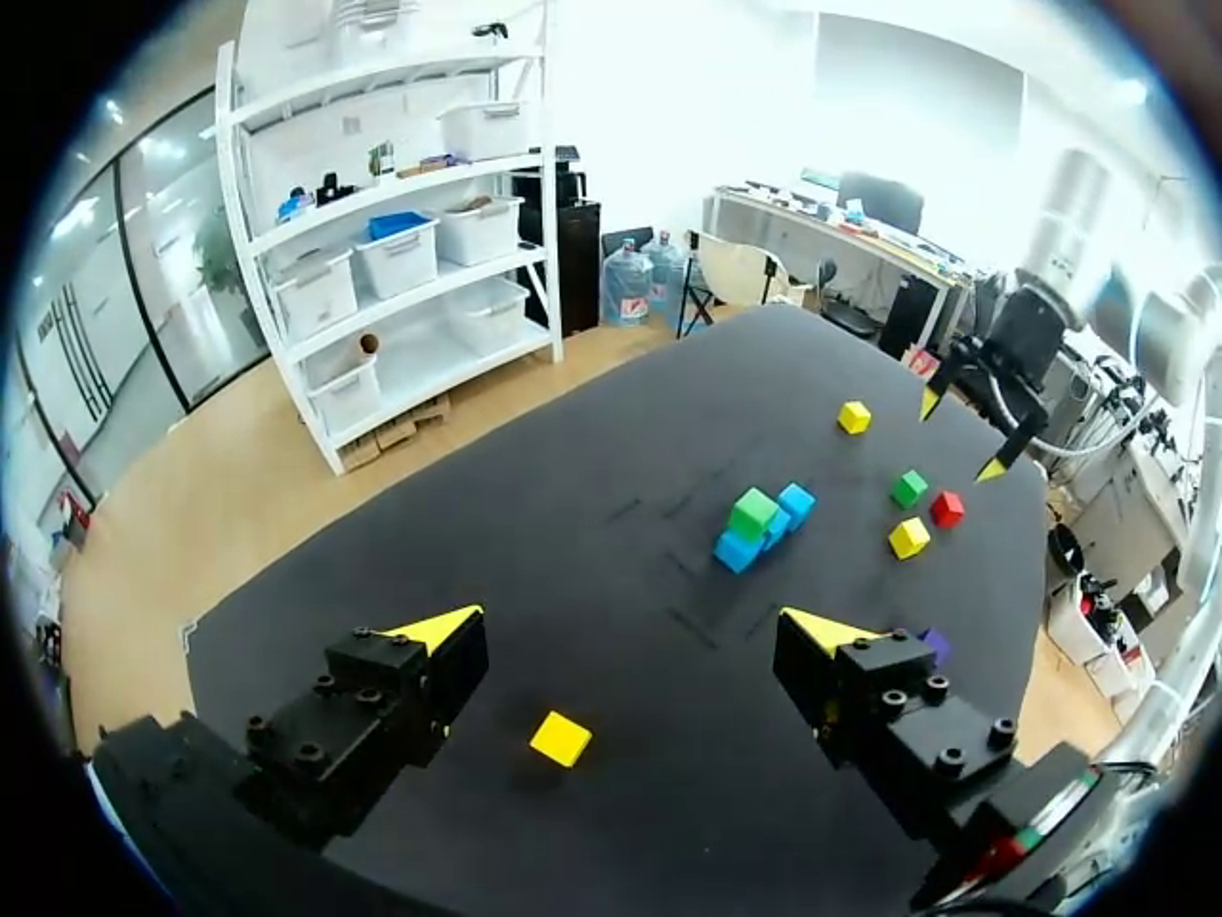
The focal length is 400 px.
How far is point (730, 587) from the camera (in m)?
0.332
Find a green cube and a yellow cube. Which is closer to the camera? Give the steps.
Green cube: at (753, 514), depth ≈ 31.5 cm
Yellow cube: at (562, 740), depth ≈ 21.7 cm
Compare the depths: 21.7 < 31.5
Closer to the camera: yellow cube
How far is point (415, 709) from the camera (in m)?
0.062
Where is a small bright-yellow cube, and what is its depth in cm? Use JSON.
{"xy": [854, 415], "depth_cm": 46.8}
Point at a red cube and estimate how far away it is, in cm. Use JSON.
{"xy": [948, 505], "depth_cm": 36.4}
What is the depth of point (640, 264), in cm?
185.5
